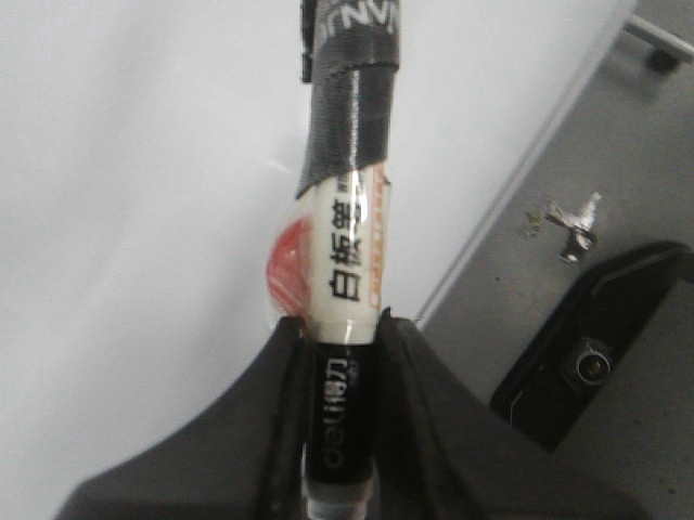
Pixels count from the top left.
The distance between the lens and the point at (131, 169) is 24.5 cm.
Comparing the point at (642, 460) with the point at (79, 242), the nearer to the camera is the point at (79, 242).
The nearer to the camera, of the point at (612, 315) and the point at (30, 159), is the point at (30, 159).
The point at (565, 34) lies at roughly 37.9 cm from the camera.
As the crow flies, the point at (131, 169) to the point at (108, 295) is 6.0 cm.
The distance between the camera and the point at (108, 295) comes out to 25.0 cm.
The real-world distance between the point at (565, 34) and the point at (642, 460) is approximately 54.8 cm.
